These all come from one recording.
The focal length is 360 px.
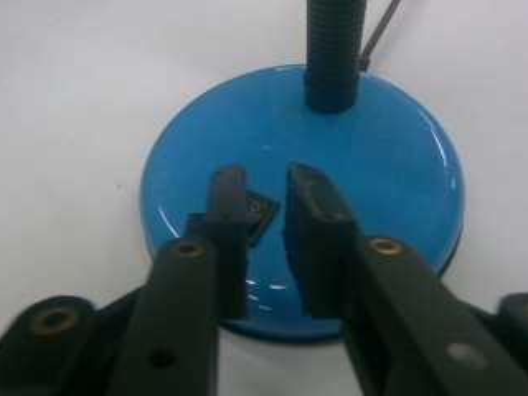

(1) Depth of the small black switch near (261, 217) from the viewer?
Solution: 13.6 centimetres
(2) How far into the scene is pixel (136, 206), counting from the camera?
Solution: 17.5 centimetres
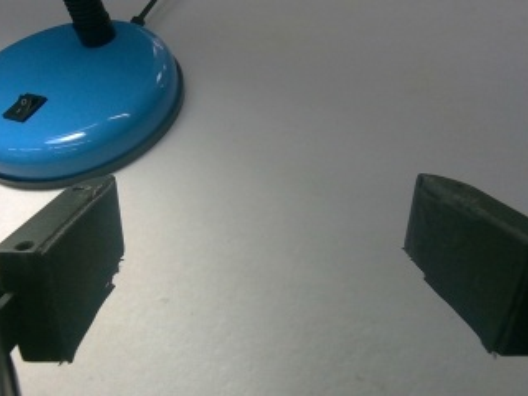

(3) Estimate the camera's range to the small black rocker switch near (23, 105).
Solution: 19.4 centimetres
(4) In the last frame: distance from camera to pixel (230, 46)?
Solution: 26.2 centimetres
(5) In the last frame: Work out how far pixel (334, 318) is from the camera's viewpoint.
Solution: 14.7 centimetres
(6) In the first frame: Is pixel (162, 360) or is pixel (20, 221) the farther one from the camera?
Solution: Pixel (20, 221)
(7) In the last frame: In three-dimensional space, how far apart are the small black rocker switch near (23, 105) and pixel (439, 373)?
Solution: 24.1 centimetres
